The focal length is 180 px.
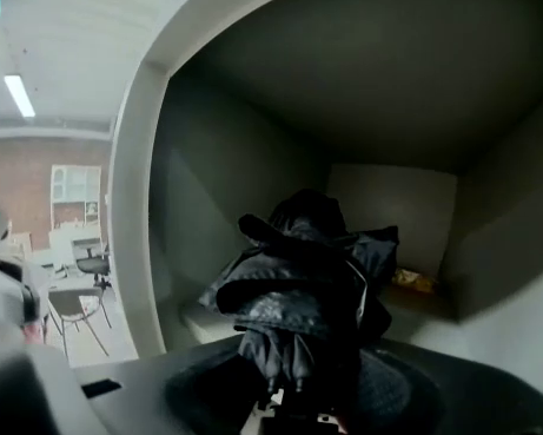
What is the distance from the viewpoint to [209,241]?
0.197m

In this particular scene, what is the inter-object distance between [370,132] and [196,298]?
32.1 centimetres

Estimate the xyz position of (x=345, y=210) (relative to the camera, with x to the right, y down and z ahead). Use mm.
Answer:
(175, -20, 402)

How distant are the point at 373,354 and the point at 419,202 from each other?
0.372m

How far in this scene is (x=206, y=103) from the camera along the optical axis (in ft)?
0.574

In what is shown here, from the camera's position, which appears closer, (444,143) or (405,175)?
(444,143)

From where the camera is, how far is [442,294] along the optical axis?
207 millimetres

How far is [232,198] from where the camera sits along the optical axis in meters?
0.217

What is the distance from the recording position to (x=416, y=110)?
0.143m

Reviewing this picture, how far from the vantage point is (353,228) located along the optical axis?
15.23 inches

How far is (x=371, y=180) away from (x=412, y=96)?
10.30 inches

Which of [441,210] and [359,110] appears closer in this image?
[359,110]

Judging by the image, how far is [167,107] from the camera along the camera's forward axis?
145 mm

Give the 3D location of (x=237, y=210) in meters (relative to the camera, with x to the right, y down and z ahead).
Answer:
(-0.042, -0.009, 0.224)

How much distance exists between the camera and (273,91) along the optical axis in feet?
0.609

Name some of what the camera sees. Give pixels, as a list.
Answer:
- black folded umbrella (300,284)

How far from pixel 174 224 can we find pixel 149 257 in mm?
39

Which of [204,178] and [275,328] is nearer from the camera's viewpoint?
[275,328]
